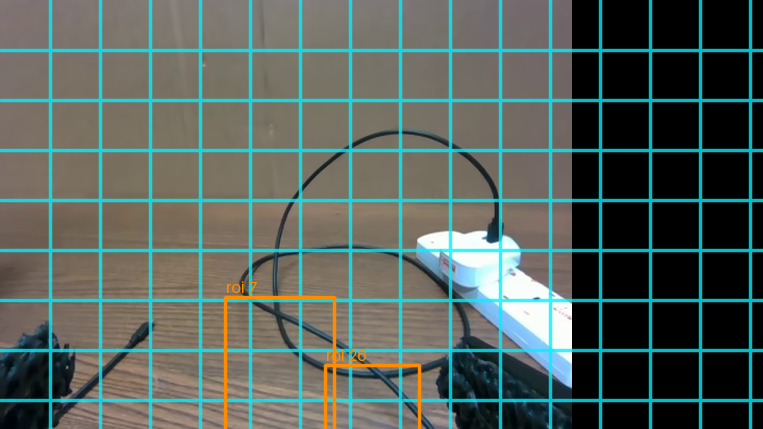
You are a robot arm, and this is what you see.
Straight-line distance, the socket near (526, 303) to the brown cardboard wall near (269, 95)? The segment joining the socket near (526, 303) and the brown cardboard wall near (269, 95) has a length of 428 mm.
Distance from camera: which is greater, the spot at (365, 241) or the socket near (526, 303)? Of the spot at (365, 241) and the socket near (526, 303), the one with the larger depth is the spot at (365, 241).
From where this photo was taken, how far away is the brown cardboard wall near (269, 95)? The z-distance from the camera to the brown cardboard wall near (269, 95) is 594 mm.
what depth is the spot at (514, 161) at The range from the camera to the spot at (514, 161) is 564 mm.
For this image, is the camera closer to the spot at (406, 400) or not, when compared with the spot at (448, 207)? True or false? True
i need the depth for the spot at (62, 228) From the viewpoint of this photo, the spot at (62, 228) is 602 mm away.
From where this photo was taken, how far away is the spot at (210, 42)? Along the camera's viewing axis, the spot at (210, 42) is 579 mm out.
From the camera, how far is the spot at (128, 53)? In this image, the depth of the spot at (128, 53) is roughly 610 mm.
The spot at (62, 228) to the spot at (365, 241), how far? The real-world distance between the spot at (62, 228) and the spot at (365, 241) is approximately 471 mm.
